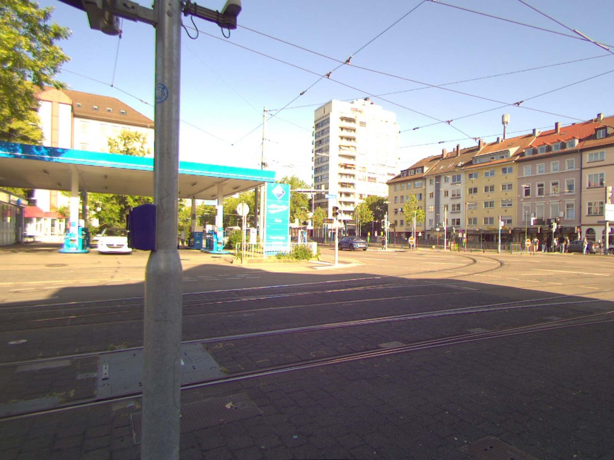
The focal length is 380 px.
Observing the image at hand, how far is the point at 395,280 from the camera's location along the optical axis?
10915 millimetres

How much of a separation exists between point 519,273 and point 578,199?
5107 cm

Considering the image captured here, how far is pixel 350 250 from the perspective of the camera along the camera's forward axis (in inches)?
1336

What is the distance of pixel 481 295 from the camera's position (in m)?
8.29

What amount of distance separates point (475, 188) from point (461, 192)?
3112 mm

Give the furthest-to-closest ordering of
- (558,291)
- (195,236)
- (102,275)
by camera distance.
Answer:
(195,236) → (102,275) → (558,291)

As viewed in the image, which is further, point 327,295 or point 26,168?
point 26,168

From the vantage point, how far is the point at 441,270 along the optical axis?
45.9ft

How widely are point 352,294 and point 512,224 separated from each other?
203 feet

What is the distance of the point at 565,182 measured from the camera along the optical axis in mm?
54767

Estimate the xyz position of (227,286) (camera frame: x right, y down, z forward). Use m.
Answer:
(-1.98, 1.36, 9.59)

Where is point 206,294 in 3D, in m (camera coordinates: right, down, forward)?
(-2.14, 1.34, 8.23)

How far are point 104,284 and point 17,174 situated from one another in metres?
21.0

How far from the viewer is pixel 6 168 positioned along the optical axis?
23.2 m

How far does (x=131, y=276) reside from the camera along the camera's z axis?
501 inches

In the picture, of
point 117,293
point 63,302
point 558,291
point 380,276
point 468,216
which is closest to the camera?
point 63,302

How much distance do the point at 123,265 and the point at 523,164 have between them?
208 feet

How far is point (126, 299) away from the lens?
298 inches

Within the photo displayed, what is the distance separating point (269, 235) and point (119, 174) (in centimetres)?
1173

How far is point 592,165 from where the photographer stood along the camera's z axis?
51.2 m

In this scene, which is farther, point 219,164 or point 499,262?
point 219,164

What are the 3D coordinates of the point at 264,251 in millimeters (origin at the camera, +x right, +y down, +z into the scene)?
(-2167, 1071, 19779)

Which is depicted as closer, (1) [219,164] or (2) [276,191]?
(2) [276,191]
